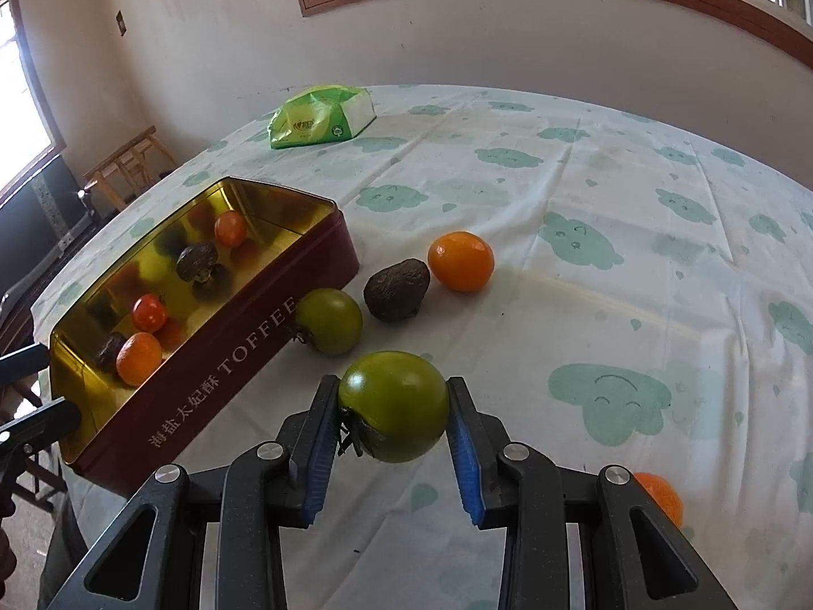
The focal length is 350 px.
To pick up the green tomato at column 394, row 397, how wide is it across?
3.3 cm
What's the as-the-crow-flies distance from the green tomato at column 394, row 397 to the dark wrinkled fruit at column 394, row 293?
9.2 cm
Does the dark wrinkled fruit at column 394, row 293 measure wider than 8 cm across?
no
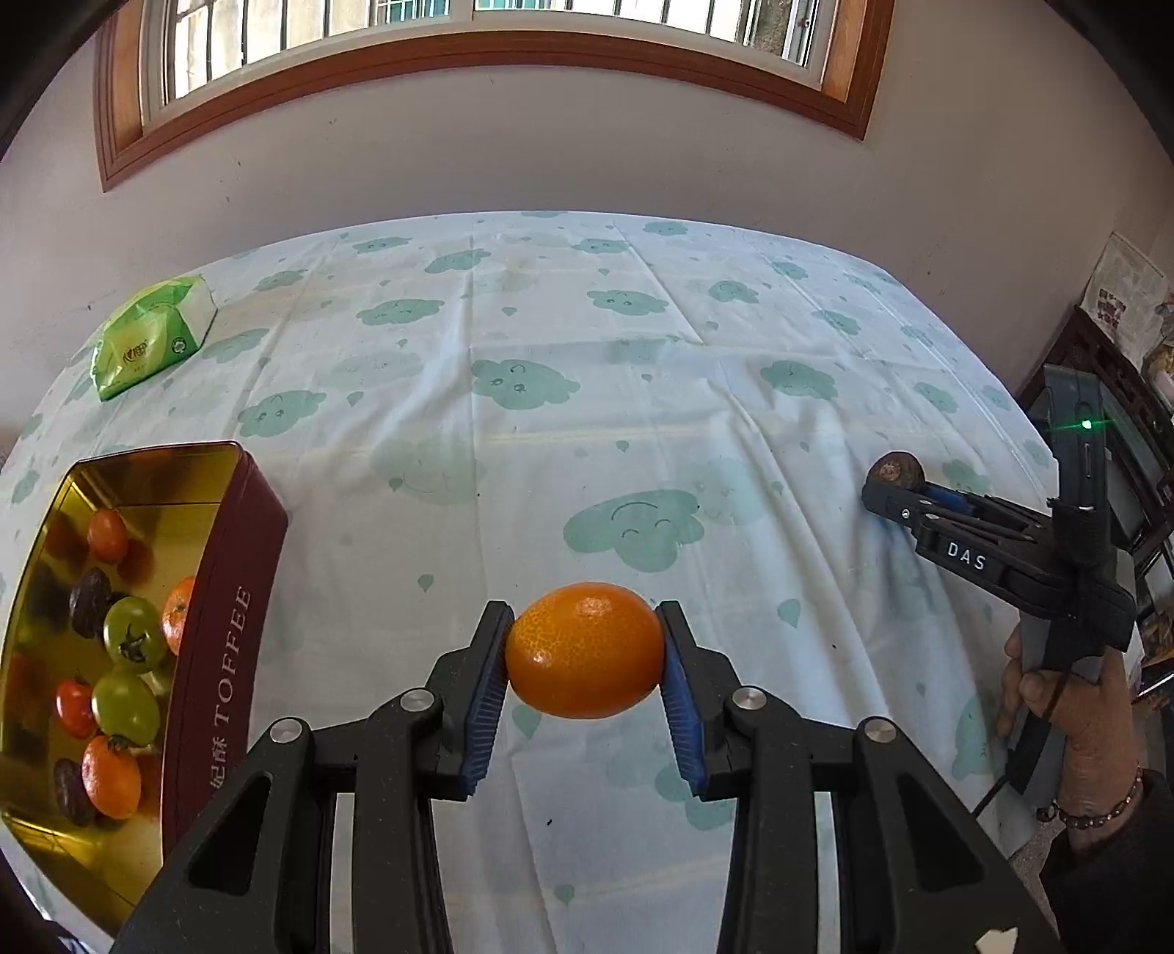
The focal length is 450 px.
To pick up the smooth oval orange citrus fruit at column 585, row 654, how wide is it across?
3.5 cm
